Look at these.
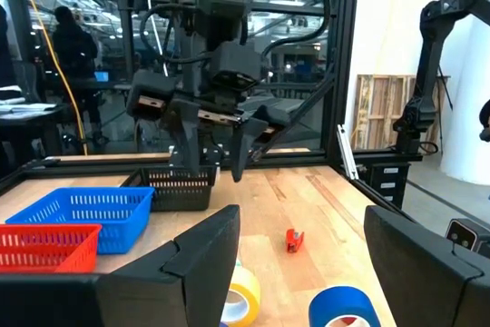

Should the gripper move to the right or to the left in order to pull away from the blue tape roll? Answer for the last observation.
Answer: left
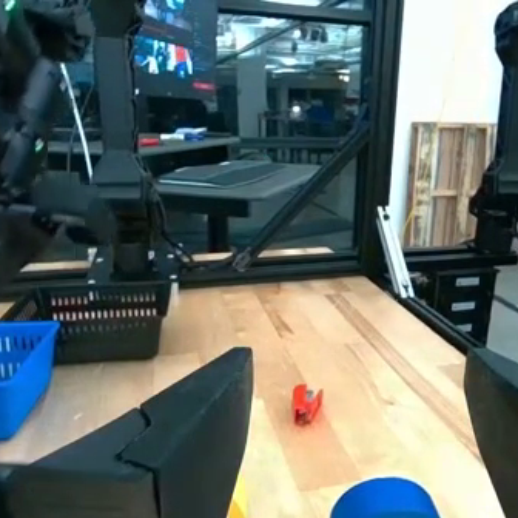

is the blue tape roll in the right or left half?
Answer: right
